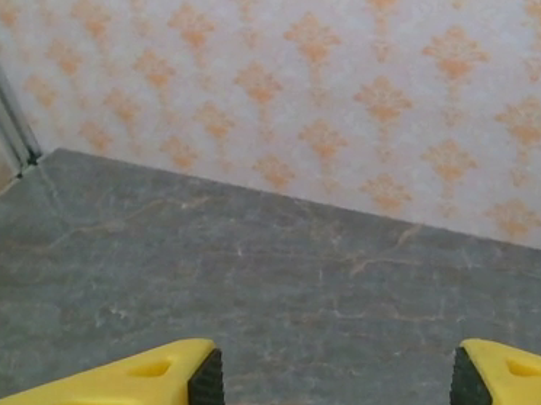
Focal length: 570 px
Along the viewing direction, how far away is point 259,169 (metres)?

0.717 m.

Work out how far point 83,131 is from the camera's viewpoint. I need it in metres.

0.836 m.

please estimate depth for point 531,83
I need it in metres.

0.476 m.

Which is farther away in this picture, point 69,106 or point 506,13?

Point 69,106.

